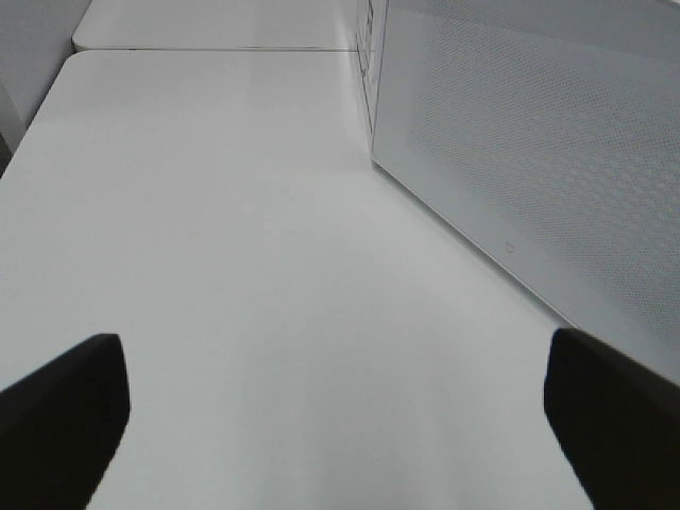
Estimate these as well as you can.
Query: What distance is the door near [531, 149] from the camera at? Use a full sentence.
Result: From the viewpoint of this photo, the door near [531, 149] is 13.8 inches away.
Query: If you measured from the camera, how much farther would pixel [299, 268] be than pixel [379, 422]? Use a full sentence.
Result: How much farther pixel [299, 268] is than pixel [379, 422] from the camera: 3.5 inches.
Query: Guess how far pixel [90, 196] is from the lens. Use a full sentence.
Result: The z-distance from the camera to pixel [90, 196] is 19.3 inches.
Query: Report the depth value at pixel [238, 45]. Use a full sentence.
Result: From the lens, pixel [238, 45] is about 26.9 inches away.
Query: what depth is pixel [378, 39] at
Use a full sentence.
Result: Pixel [378, 39] sits 18.0 inches from the camera.
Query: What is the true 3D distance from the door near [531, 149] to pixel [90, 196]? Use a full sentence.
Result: As the crow flies, the door near [531, 149] to pixel [90, 196] is 15.2 inches.
